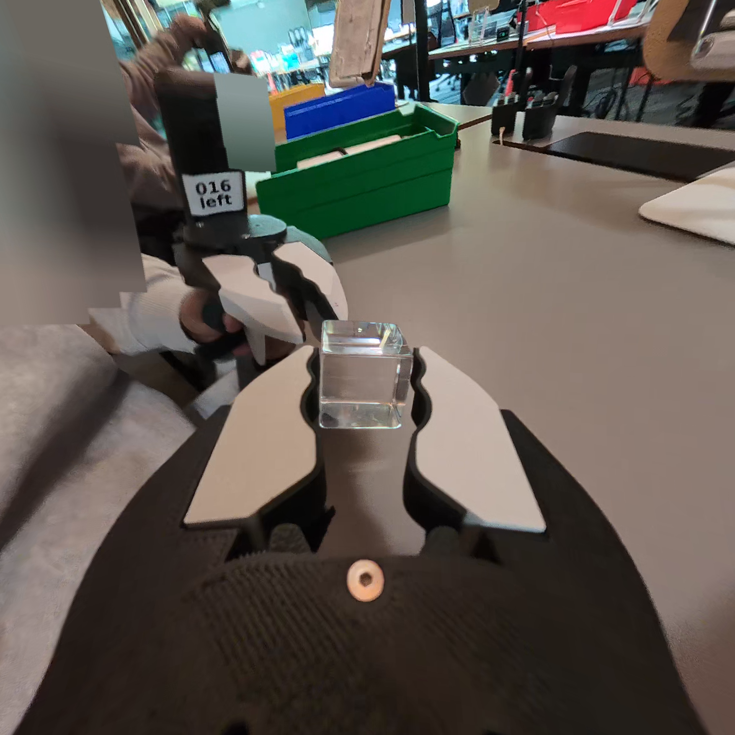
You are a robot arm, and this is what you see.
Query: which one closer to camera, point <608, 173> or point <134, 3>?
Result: Point <608, 173>
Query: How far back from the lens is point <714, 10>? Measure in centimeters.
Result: 24.5 cm
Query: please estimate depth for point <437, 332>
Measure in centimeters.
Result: 29.4 cm
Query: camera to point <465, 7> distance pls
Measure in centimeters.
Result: 439.2 cm
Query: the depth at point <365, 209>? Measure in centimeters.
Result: 45.9 cm
